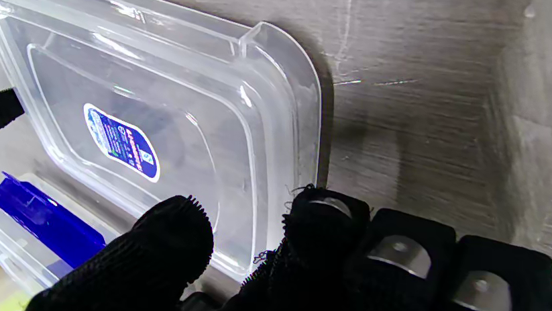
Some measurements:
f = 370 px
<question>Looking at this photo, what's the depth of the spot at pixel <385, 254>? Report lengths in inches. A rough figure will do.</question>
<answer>4 inches.</answer>
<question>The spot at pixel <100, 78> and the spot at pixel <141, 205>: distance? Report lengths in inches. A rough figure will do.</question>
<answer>3 inches.</answer>
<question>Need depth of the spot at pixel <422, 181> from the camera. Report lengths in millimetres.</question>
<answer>115 millimetres.</answer>
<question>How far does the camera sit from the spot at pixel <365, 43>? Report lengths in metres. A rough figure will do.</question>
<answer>0.10 metres.</answer>
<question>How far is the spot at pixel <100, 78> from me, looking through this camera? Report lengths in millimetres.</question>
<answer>177 millimetres.</answer>
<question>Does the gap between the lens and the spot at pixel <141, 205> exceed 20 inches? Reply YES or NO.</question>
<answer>NO.</answer>
